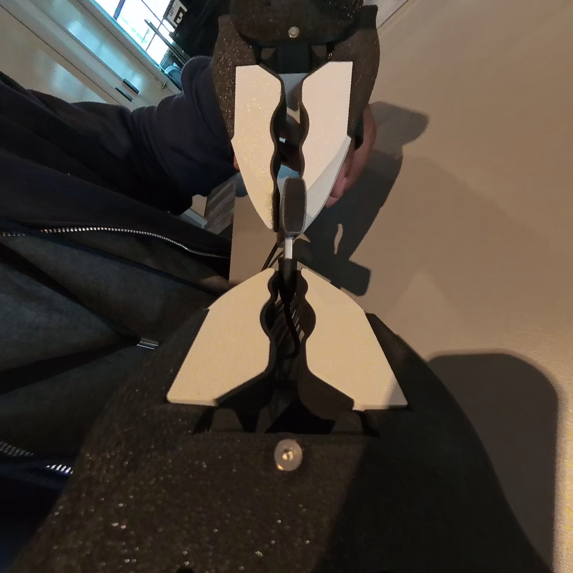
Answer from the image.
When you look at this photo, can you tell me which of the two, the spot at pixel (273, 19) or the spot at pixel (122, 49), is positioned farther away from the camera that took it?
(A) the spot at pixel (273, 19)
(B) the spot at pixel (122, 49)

B

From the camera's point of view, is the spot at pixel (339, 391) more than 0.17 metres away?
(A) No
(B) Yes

A

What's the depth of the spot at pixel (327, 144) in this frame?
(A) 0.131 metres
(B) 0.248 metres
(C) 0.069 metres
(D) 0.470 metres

A

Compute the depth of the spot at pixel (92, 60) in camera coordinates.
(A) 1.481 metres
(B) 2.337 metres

B

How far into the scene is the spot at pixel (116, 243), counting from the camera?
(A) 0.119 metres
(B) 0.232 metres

B

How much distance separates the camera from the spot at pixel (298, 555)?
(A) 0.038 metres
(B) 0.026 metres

A

